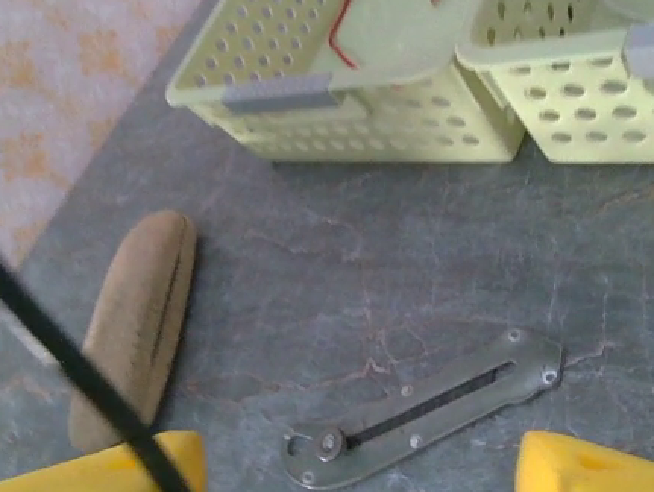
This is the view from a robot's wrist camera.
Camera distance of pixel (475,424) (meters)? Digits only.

0.235

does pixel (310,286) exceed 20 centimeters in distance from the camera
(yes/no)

Yes

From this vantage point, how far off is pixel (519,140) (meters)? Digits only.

0.283

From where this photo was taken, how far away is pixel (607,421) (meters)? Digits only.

0.206

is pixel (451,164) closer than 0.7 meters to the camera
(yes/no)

Yes

